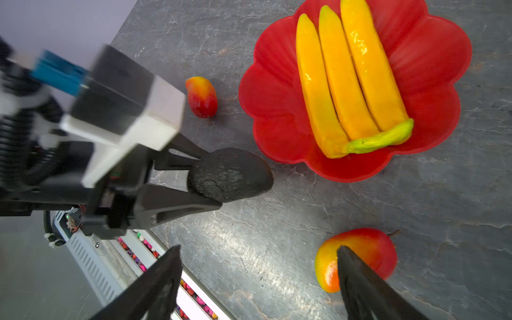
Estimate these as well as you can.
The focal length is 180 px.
In this image, would the red-yellow mango at (368, 250) be right or left of the dark bumpy avocado at (230, 175)?
Options: left | right
-> right
In the camera image, which side of the hand is the red scalloped fruit bowl at (438, 70) on: right or left?
Options: right | left
-> right
To get to the dark bumpy avocado at (230, 175), does the red scalloped fruit bowl at (438, 70) need to travel up or down in the frame?
Options: up | down
-> down
Where is the red-yellow mango at (368, 250) vertically in the frame compared to the red scalloped fruit bowl at (438, 70), up or down?
Options: down | up
-> down
